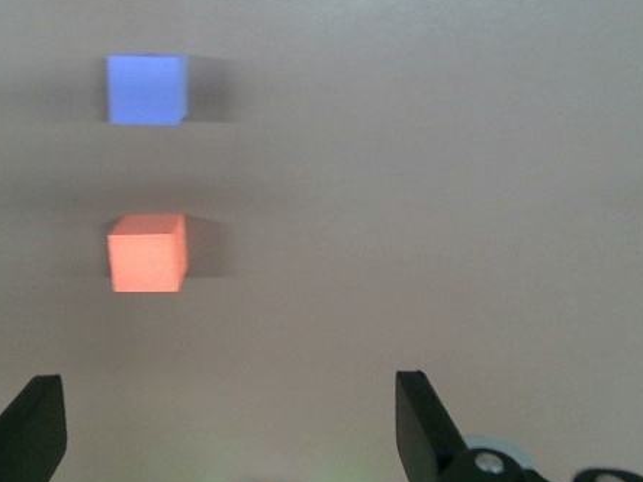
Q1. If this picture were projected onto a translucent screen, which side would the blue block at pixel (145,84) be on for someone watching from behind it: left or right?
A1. Right

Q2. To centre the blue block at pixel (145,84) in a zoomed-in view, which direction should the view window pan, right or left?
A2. Left

